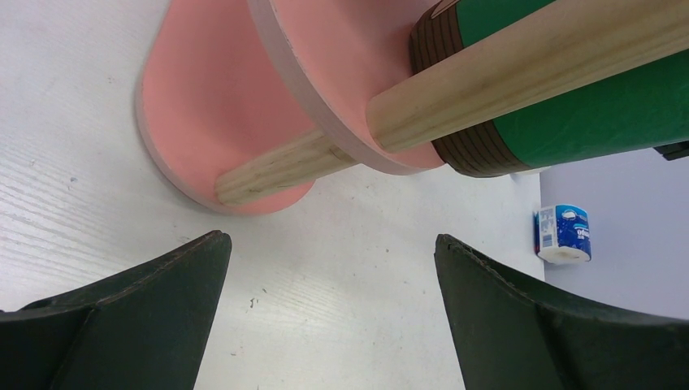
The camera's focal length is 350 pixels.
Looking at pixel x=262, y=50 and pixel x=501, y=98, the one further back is pixel x=262, y=50.
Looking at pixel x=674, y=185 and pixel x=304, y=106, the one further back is pixel x=674, y=185.
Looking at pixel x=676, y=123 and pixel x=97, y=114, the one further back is pixel x=97, y=114.
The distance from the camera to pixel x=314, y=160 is 0.199 m.
